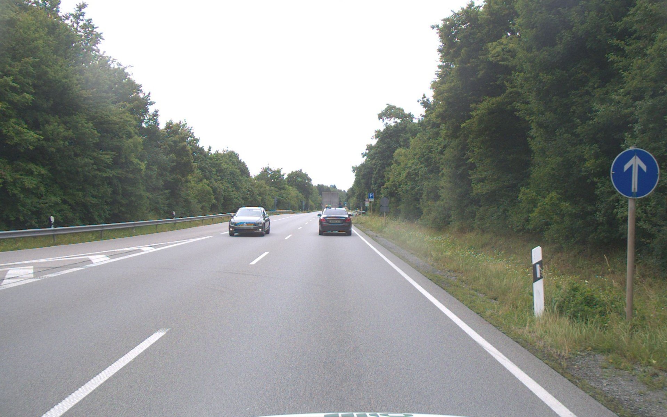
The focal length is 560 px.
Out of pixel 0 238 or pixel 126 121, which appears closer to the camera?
pixel 0 238

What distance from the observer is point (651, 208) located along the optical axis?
10.9 meters

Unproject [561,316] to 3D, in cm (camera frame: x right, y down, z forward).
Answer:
(281, 135, 709)

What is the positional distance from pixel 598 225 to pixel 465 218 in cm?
1913

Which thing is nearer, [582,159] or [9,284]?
[9,284]

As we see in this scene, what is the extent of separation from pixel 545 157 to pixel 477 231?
12.5 metres

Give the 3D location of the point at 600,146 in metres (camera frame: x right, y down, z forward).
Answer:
(6.30, -1.36, 13.53)

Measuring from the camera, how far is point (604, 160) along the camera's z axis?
1271 centimetres

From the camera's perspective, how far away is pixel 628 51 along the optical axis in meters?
11.5

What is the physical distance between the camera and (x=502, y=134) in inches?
930

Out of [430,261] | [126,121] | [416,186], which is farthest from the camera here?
[416,186]

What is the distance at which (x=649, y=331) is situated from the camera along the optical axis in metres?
6.45

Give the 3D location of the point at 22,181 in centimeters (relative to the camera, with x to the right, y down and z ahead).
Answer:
(-1507, -105, 2674)

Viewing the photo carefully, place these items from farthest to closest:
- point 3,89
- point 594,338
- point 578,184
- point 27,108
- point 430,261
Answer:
1. point 27,108
2. point 3,89
3. point 430,261
4. point 578,184
5. point 594,338

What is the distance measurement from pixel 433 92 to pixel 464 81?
96.6 inches

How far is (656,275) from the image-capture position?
11.0 m

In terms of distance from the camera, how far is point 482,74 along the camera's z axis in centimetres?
2085

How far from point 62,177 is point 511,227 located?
23087mm

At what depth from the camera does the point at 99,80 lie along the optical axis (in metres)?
32.4

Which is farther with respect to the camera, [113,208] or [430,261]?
[113,208]

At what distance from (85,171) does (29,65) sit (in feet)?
18.9

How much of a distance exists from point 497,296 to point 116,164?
32.0m

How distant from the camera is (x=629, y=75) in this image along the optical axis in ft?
35.3
